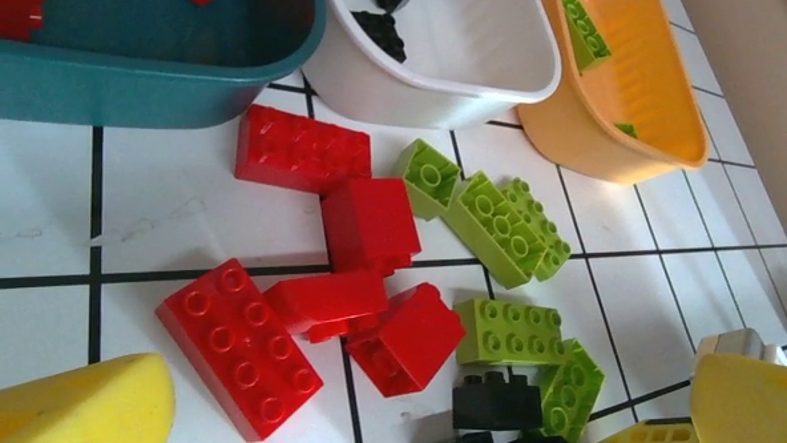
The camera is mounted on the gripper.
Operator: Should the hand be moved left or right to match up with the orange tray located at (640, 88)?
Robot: right
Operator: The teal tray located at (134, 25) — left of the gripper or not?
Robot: yes
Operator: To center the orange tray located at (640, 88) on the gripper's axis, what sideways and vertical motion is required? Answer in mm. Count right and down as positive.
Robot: [192, 58]
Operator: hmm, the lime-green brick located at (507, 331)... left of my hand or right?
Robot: right
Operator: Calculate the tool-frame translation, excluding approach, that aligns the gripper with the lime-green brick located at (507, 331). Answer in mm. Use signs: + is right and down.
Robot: [42, 120]
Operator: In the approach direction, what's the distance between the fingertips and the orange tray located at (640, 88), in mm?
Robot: 396
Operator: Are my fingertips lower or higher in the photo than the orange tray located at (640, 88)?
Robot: lower
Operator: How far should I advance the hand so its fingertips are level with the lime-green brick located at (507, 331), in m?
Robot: 0.147
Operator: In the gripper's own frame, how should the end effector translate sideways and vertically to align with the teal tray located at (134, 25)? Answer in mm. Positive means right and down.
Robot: [-136, -32]
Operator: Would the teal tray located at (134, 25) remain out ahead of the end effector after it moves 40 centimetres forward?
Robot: no
